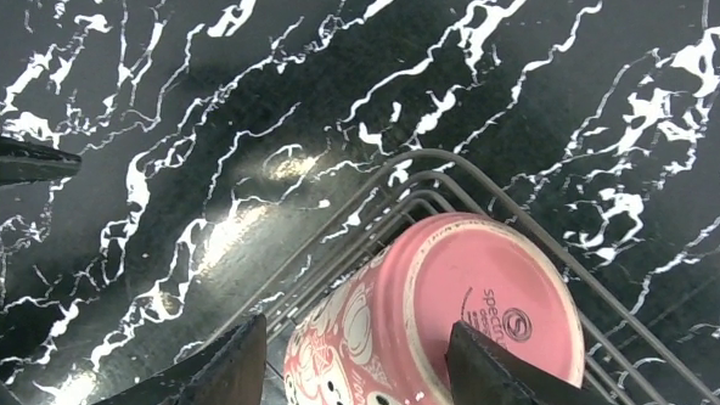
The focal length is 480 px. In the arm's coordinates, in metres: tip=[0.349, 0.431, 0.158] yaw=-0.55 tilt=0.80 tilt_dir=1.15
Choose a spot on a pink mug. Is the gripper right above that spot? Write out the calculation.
Pink mug: at (366, 375)
Spot straight below the gripper: (356, 325)
Gap right in the image ≈ 0.004 m
Gap up in the image ≈ -0.015 m
Image right, in the arm's axes = (cos(yaw), sin(yaw)) = (cos(-0.55), sin(-0.55)) = (0.853, -0.523)
Image up, in the arm's axes = (-sin(yaw), cos(yaw)) = (0.523, 0.853)
Move = gap right · image right + gap up · image up = 0.004 · (0.853, -0.523) + (-0.015) · (0.523, 0.853) = (-0.004, -0.015) m
Goal = tip + move = (0.349, 0.431) + (-0.004, -0.015) = (0.345, 0.416) m
Distance to move = √((-0.004)² + (-0.015)²) = 0.016 m
Lined up (within 0.02 m)? 0.016 < 0.02, so yes
